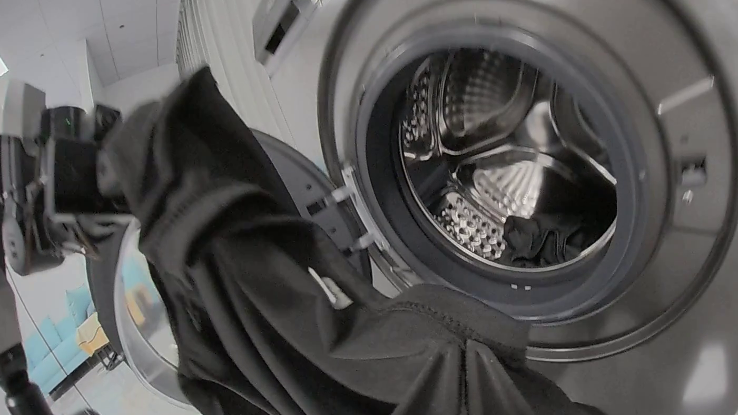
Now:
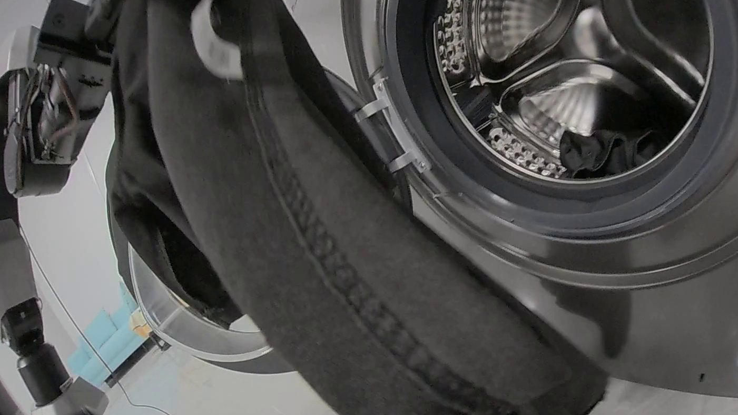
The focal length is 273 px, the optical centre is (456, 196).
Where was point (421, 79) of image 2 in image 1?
[385, 174]
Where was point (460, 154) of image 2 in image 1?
[416, 241]
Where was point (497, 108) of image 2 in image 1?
[453, 176]
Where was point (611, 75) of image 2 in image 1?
[554, 163]
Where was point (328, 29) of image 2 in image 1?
[304, 113]
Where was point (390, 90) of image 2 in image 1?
[357, 180]
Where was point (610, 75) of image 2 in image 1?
[553, 163]
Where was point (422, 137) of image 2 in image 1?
[383, 224]
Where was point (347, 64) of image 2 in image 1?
[320, 147]
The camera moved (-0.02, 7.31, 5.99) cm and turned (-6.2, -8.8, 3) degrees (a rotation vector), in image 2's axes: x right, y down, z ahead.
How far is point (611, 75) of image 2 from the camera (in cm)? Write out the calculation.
Match in image 1: (554, 163)
Lens distortion: too large to triangulate
Depth by eye ≈ 39.1 cm
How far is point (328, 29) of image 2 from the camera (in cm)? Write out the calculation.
Match in image 1: (304, 113)
Lens distortion: too large to triangulate
Depth by eye ≈ 30.6 cm
